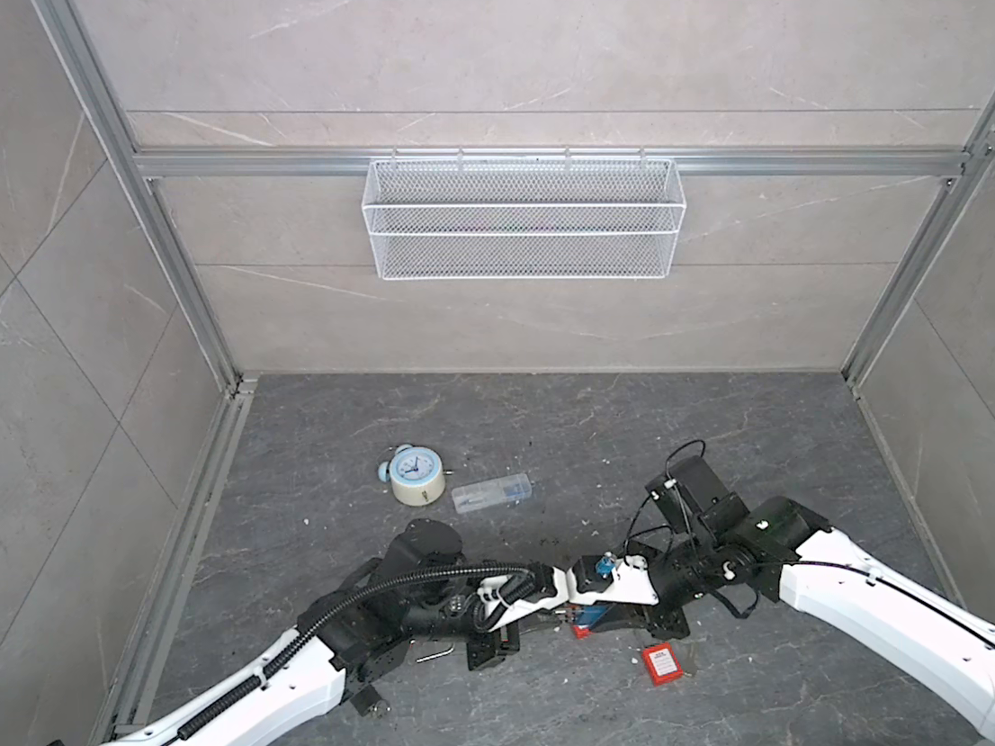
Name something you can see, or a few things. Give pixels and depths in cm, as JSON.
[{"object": "red padlock right outer", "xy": [661, 664], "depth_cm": 87.6}, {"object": "white wire basket", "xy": [584, 229], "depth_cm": 95.6}]
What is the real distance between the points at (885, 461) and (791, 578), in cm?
76.5
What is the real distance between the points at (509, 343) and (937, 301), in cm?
70.9
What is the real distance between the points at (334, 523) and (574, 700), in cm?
45.0
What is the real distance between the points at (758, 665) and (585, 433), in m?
0.45
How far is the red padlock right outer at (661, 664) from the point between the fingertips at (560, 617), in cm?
23.1
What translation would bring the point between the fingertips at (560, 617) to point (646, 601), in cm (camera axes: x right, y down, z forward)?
8.2, -3.4, -6.2
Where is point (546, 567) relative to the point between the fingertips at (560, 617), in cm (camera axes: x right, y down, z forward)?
-2.1, -7.7, -10.0
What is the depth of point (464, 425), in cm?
116.4
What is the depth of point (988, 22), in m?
0.82
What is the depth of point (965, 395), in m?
0.98
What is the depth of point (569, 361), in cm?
126.3
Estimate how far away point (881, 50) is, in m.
0.85
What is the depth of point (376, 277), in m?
0.96
